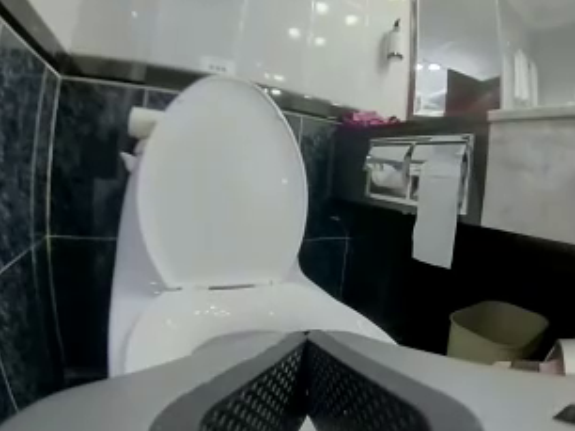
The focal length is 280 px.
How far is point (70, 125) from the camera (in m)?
0.585
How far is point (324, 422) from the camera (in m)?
0.085
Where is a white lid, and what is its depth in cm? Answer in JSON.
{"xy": [222, 192], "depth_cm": 56.3}
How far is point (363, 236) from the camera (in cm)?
106.5
